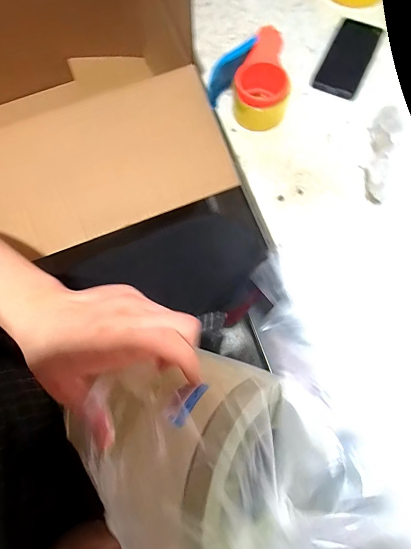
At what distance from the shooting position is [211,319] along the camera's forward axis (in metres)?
0.50

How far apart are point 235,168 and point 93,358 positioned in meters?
0.39

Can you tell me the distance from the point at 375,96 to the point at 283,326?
1.594ft

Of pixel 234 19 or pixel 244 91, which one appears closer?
pixel 244 91

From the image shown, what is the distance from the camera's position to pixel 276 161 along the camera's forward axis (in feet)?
1.69

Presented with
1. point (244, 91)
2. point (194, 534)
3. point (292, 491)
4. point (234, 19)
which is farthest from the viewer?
point (234, 19)

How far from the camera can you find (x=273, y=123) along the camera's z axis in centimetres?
53.2

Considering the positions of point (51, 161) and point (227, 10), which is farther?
point (227, 10)

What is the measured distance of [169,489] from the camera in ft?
0.64

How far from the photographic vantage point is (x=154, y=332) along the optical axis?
0.22 meters

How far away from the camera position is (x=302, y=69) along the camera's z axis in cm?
56.0

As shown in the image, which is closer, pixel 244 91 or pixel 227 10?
pixel 244 91

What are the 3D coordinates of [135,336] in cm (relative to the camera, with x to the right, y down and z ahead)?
(-4.8, 4.3, 22.3)

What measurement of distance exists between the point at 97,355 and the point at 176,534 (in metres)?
0.12

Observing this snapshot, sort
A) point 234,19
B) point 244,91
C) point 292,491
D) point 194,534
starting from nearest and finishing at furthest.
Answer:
point 194,534 → point 292,491 → point 244,91 → point 234,19

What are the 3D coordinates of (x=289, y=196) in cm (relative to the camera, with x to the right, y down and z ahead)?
(12.8, -11.9, 49.5)

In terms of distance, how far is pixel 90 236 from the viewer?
49.0cm

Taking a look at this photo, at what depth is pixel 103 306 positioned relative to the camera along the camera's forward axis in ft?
0.83

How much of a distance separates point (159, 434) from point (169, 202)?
0.36 meters

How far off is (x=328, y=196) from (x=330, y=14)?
1.232 feet

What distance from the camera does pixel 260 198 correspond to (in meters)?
0.49

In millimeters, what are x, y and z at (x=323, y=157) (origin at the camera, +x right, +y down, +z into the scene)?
(185, -183, 510)

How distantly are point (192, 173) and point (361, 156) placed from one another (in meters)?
0.27
